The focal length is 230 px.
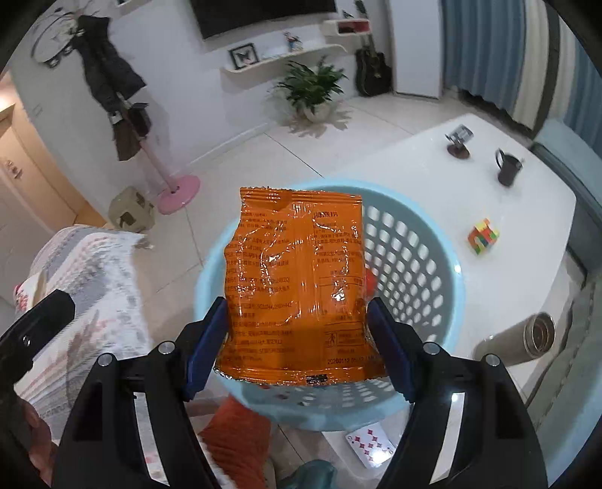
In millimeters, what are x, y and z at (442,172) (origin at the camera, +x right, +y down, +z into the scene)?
(438, -224, 596)

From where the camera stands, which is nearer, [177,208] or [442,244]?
[442,244]

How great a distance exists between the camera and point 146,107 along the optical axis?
1.10 metres

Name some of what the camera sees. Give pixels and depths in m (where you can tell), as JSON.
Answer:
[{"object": "orange snack bag", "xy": [297, 286], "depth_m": 0.111}, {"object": "basket", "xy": [433, 263], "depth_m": 0.224}, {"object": "colour cube", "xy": [484, 237], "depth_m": 0.403}, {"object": "white table", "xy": [527, 211]}, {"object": "playing card", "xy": [371, 448]}, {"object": "phone stand", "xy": [457, 141], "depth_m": 0.600}]

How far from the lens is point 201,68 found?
113.1 cm

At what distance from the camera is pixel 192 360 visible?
0.07 metres

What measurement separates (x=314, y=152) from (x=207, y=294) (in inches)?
54.40

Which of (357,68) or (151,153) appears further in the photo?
(357,68)

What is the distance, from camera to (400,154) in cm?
67.2

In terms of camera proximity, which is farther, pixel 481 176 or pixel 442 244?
pixel 481 176

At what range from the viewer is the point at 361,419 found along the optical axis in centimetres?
13.5

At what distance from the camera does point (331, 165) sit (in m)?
1.32

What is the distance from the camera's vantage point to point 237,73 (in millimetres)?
1282

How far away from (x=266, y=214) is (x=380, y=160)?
654mm

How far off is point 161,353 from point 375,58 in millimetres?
2424

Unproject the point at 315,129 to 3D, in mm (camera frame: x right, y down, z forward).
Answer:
(113, -862, 1592)

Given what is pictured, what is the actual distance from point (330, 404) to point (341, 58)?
2.25 metres

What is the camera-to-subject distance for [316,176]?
128.4 centimetres
